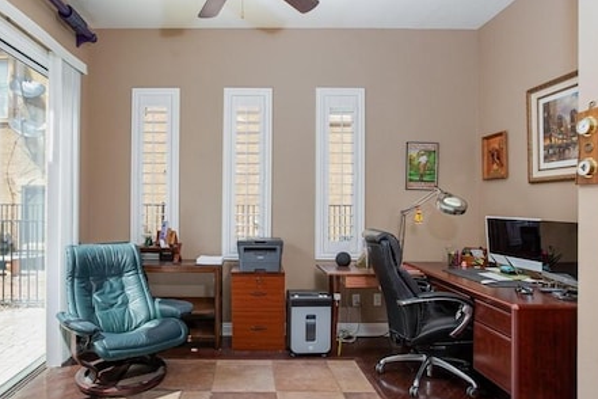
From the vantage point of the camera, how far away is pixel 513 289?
2.80 meters

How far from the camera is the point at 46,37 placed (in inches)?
109

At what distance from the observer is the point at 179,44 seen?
389 cm

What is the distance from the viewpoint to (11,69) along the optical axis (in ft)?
8.67

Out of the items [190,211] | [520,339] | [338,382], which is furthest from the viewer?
[190,211]

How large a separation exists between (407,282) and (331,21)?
2511 millimetres

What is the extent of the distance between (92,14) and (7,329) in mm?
2774

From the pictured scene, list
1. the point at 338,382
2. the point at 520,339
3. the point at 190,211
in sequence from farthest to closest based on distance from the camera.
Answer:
the point at 190,211 → the point at 338,382 → the point at 520,339

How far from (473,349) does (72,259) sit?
9.55 feet

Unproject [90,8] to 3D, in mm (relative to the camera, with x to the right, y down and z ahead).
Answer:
(-1863, -1700, 3380)

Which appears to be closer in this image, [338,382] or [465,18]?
[338,382]

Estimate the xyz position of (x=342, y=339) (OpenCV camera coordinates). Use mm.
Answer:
(388, 1323, 3881)

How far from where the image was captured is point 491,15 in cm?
400

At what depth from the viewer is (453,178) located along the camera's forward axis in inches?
168

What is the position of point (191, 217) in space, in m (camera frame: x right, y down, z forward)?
(-1.07, 0.18, 3.90)

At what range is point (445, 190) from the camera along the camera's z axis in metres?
4.24

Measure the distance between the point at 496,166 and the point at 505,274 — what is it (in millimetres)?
1110

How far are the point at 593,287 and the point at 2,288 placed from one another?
11.4 feet

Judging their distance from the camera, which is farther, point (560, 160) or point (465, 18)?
point (465, 18)

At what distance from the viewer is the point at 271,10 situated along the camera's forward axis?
3590 mm

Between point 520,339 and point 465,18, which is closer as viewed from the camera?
point 520,339

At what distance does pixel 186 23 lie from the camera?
3790mm

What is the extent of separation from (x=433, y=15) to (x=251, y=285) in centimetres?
297
